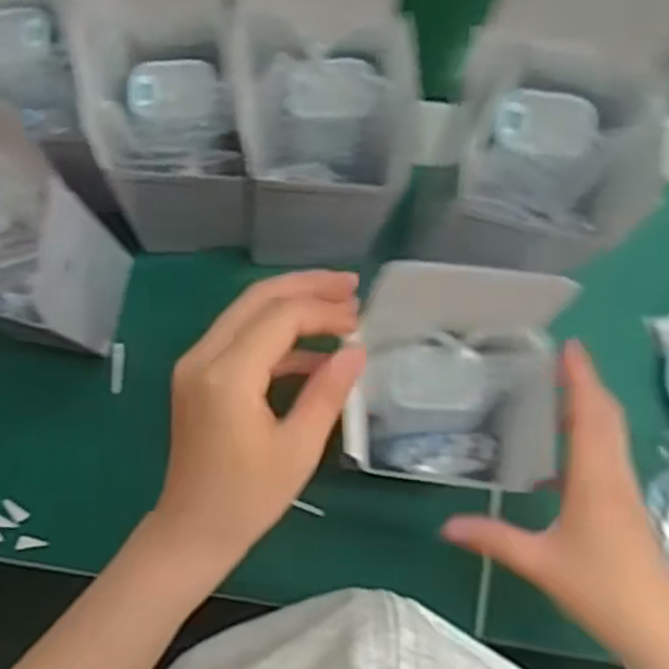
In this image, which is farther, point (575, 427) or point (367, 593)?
point (575, 427)

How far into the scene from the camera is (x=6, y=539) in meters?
0.531

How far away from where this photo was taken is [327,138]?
453 millimetres

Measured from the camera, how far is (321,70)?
41.2 centimetres

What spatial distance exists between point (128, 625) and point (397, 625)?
0.109 meters

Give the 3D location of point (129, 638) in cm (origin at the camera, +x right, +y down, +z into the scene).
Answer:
(-8.5, 12.7, 32.9)

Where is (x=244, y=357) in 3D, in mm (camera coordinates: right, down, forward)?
(-36, 9, 320)

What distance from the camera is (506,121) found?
422 millimetres

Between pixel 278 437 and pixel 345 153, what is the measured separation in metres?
0.192

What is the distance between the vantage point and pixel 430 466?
435 mm

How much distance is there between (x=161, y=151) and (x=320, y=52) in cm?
8.9

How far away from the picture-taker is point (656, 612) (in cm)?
41.4

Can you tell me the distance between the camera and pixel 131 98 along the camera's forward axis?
41.6 cm

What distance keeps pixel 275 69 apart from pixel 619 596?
290 millimetres

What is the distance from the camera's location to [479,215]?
43.7cm

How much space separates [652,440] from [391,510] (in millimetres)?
160

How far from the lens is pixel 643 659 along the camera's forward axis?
0.410m

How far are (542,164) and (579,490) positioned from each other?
0.499 ft

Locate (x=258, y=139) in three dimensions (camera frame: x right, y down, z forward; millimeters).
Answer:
(-39, -90, 405)
